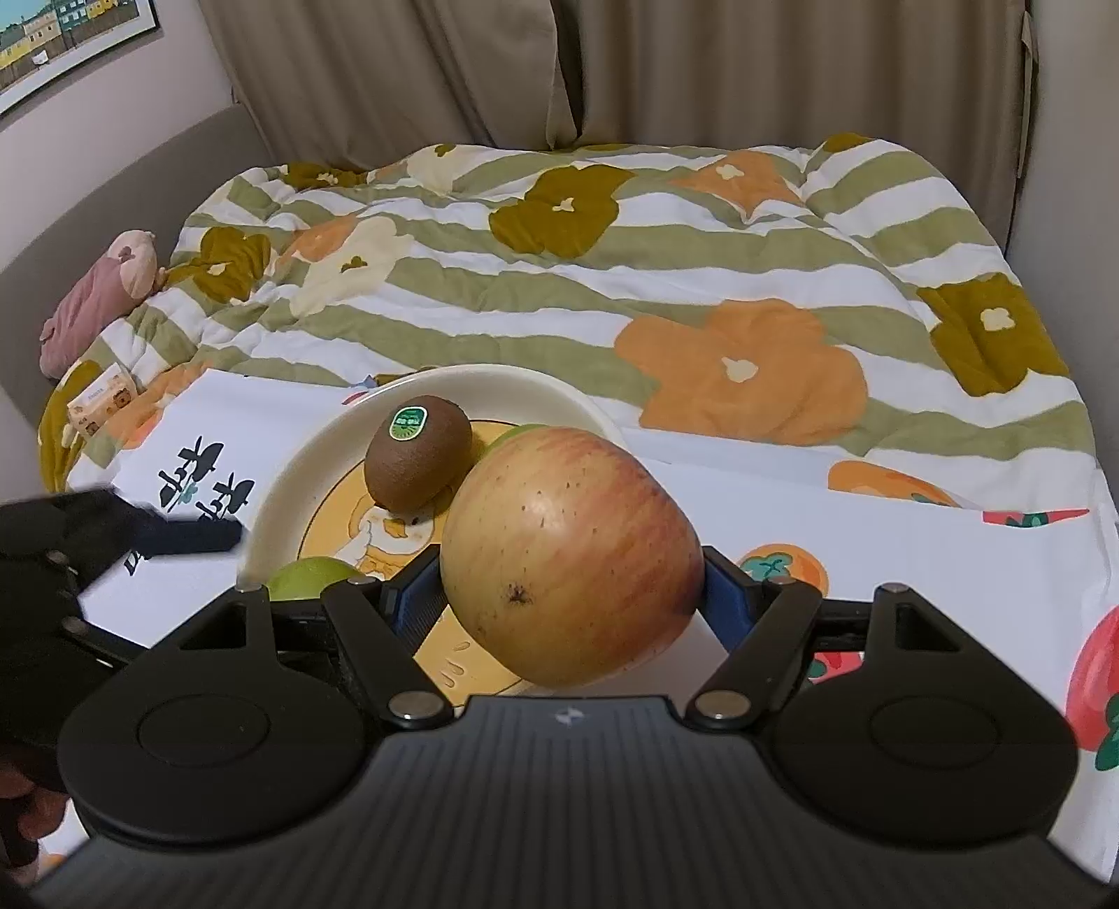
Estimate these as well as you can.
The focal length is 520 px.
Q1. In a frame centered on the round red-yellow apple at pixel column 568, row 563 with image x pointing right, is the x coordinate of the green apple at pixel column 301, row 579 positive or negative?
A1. Negative

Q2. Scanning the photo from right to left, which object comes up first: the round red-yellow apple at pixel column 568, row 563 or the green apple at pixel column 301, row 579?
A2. The round red-yellow apple

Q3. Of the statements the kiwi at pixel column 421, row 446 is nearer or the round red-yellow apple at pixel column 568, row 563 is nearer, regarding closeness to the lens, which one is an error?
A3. The kiwi is nearer

